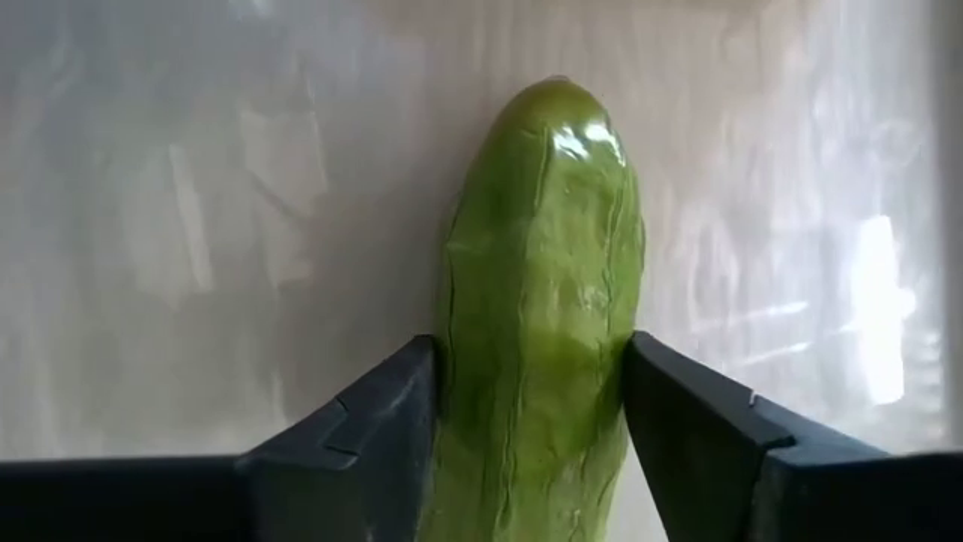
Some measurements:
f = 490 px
* **fingertip-to-green cucumber seen at (536, 271) distance:** 29mm
